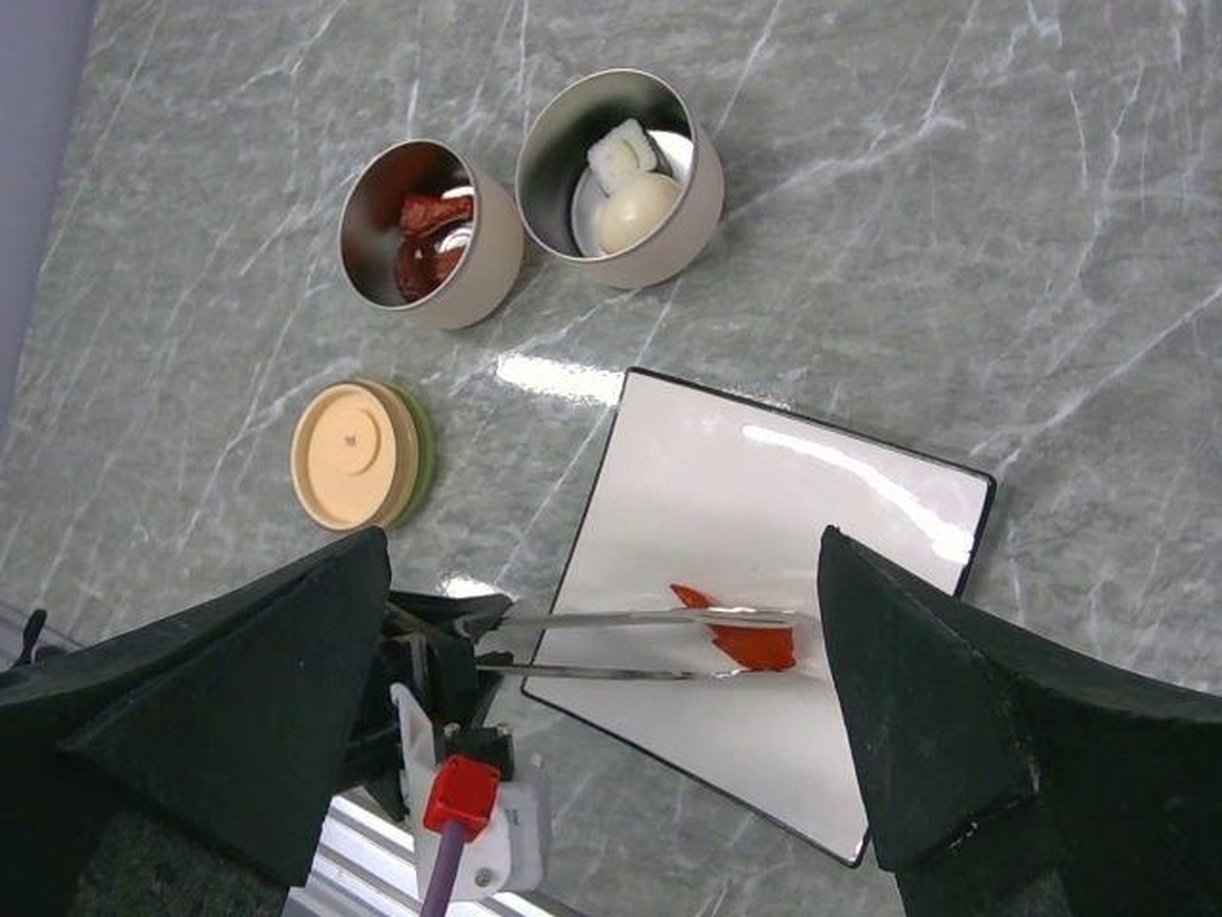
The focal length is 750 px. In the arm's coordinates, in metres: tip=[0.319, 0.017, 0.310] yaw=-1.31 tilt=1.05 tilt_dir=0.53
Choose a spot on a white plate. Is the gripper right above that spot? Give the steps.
White plate: pixel (718, 488)
Going straight down, the gripper lands at: (846, 542)
Error right in the image ~ -0.069 m
Error up in the image ~ 0.032 m
Image right, in the arm's axes = (cos(yaw), sin(yaw)) = (cos(-1.31), sin(-1.31)) = (0.258, -0.966)
Image up, in the arm's axes = (-sin(yaw), cos(yaw)) = (0.966, 0.258)
Move = error right * image right + error up * image up = -0.069 * (0.258, -0.966) + 0.032 * (0.966, 0.258) = (0.013, 0.075) m
Goal = tip + move = (0.319, 0.017) + (0.013, 0.075) = (0.332, 0.092) m
Distance to move = sqrt(0.013**2 + 0.075**2) = 0.076 m
Lined up (within 0.02 m)? 0.076 >= 0.02, so no
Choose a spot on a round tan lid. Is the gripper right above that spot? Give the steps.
Round tan lid: pixel (346, 444)
Going straight down, the gripper lands at: (846, 542)
Error right in the image ~ -0.342 m
Error up in the image ~ 0.071 m
Image right, in the arm's axes = (cos(yaw), sin(yaw)) = (cos(-1.31), sin(-1.31)) = (0.258, -0.966)
Image up, in the arm's axes = (-sin(yaw), cos(yaw)) = (0.966, 0.258)
Move = error right * image right + error up * image up = -0.342 * (0.258, -0.966) + 0.071 * (0.966, 0.258) = (-0.020, 0.349) m
Goal = tip + move = (0.319, 0.017) + (-0.020, 0.349) = (0.299, 0.366) m
Distance to move = sqrt((-0.020)**2 + 0.349**2) = 0.350 m
Lined up (within 0.02 m)? 0.350 >= 0.02, so no
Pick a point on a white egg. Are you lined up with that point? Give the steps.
White egg: pixel (634, 211)
Going straight down, the gripper lands at: (846, 542)
Error right in the image ~ -0.108 m
Error up in the image ~ 0.194 m
Image right, in the arm's axes = (cos(yaw), sin(yaw)) = (cos(-1.31), sin(-1.31)) = (0.258, -0.966)
Image up, in the arm's axes = (-sin(yaw), cos(yaw)) = (0.966, 0.258)
Move = error right * image right + error up * image up = -0.108 * (0.258, -0.966) + 0.194 * (0.966, 0.258) = (0.160, 0.154) m
Goal = tip + move = (0.319, 0.017) + (0.160, 0.154) = (0.479, 0.171) m
Distance to move = sqrt(0.160**2 + 0.154**2) = 0.222 m
Lined up (within 0.02 m)? 0.222 >= 0.02, so no
